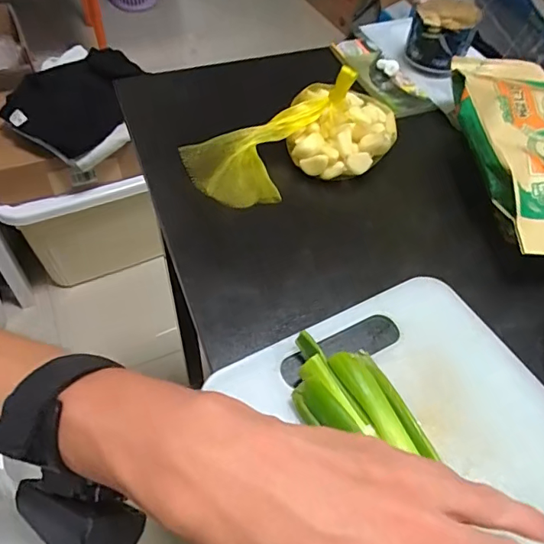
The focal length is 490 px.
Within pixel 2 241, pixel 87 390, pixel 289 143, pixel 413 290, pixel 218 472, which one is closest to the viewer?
pixel 218 472

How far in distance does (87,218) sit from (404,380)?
873 millimetres

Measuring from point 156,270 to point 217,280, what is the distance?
73.3 centimetres

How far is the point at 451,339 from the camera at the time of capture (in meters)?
0.337

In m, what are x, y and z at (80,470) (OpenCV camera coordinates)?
(-0.083, 0.086, 0.211)

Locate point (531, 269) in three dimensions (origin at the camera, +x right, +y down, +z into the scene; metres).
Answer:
(0.199, -0.002, 0.375)

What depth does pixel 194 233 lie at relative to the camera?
1.825 feet

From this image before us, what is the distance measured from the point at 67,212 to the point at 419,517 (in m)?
0.964

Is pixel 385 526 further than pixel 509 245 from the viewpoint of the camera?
No

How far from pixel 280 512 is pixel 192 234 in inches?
16.27

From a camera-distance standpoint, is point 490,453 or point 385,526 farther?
point 490,453

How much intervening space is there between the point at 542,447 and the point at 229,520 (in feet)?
0.712

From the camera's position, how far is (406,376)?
0.319 meters

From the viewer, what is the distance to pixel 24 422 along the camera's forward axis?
0.211 metres

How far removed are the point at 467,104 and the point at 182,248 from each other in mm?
330

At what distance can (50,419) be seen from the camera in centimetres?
21.0

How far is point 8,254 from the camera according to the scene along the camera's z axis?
1.067 metres

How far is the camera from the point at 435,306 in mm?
351

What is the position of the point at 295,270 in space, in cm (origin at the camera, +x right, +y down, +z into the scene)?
(2.7, -0.1, 55.5)

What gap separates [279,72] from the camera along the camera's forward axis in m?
0.589

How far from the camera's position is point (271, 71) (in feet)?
1.920

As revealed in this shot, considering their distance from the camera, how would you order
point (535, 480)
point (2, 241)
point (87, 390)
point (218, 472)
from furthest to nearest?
point (2, 241)
point (535, 480)
point (87, 390)
point (218, 472)

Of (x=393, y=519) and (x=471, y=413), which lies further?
(x=471, y=413)
